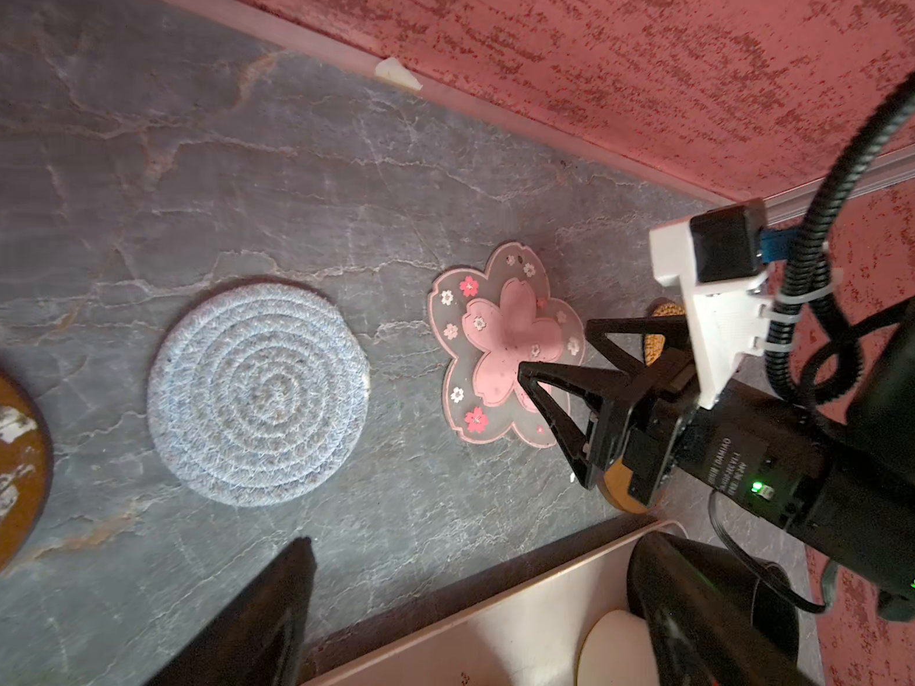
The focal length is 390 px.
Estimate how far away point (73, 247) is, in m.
0.178
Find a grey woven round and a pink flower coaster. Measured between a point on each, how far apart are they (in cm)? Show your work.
Grey woven round: pixel (259, 378), depth ≈ 20.7 cm
Pink flower coaster: pixel (497, 317), depth ≈ 30.4 cm
Difference in the image plane ≈ 13.4 cm
Depth difference = 30.4 − 20.7 = 9.7 cm
Straight-line distance = √(difference in the image plane² + depth difference²) = √(13.4² + 9.7²) = 16.5 cm
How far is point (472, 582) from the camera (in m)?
0.266
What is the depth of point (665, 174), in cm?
47.3
